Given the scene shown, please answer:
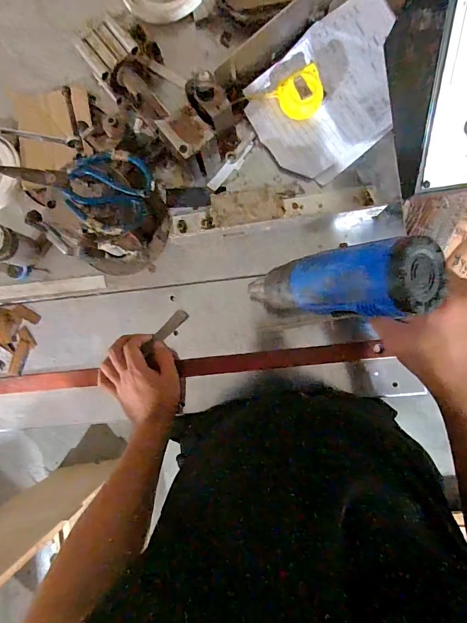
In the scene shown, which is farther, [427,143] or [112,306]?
[112,306]

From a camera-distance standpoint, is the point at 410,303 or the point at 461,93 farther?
the point at 461,93

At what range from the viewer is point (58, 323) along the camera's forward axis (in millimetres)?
638

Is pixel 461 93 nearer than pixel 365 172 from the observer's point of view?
Yes

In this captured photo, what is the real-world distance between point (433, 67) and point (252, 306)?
385 mm

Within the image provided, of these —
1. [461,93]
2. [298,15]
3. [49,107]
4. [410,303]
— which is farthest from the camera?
[49,107]

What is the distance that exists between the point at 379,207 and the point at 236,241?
23.1cm

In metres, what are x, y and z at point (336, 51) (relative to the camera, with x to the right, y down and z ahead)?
(0.169, -0.428, 0.601)

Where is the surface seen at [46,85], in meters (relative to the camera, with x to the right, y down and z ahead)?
(-0.329, -0.398, 0.643)

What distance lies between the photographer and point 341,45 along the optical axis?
59.8 centimetres

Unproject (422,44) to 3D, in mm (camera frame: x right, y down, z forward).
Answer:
(211, -298, 408)

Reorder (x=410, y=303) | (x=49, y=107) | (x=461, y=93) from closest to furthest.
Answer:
(x=410, y=303)
(x=461, y=93)
(x=49, y=107)

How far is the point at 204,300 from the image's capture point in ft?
2.05

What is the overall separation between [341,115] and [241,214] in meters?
0.24

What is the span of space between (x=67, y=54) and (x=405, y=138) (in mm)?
581

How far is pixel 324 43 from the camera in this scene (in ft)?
1.97

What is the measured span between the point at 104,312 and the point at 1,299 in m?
0.19

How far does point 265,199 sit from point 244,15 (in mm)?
335

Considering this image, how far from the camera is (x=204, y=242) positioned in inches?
24.17

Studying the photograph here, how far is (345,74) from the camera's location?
60.6 cm

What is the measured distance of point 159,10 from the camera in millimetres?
621

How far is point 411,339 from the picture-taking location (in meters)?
0.38

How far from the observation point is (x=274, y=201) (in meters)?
0.57
